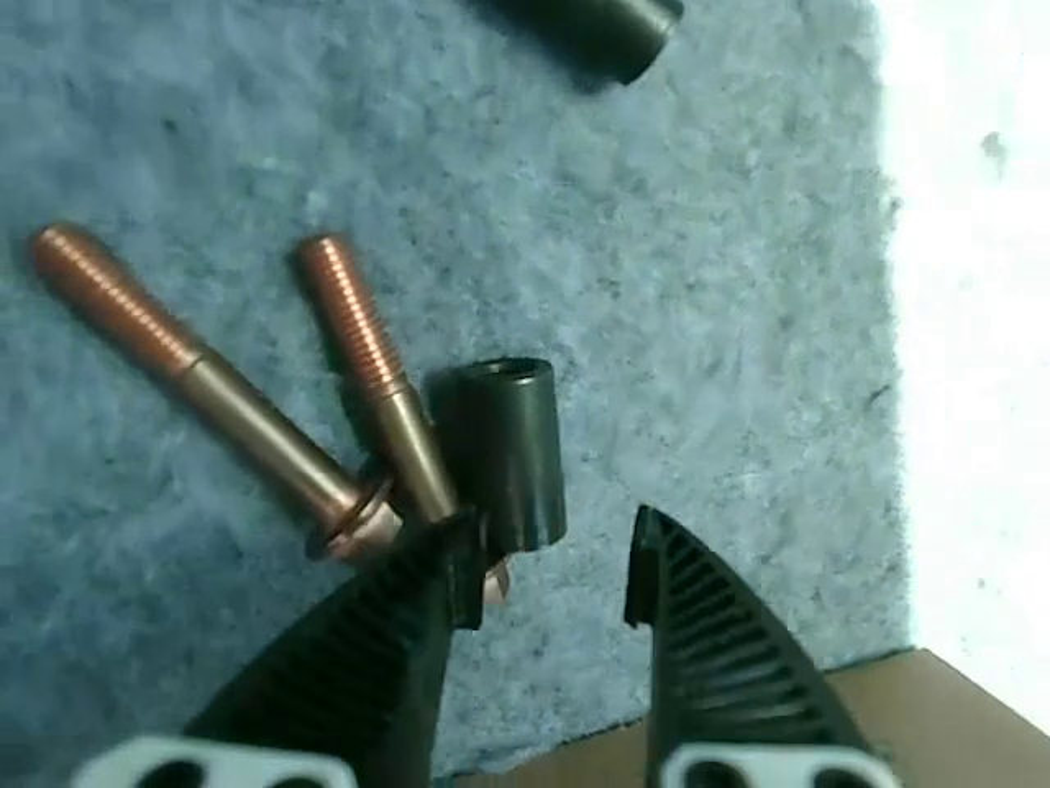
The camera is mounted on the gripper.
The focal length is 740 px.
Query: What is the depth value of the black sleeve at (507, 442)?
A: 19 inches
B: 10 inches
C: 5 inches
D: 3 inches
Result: C
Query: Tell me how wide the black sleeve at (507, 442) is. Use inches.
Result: 1 inch
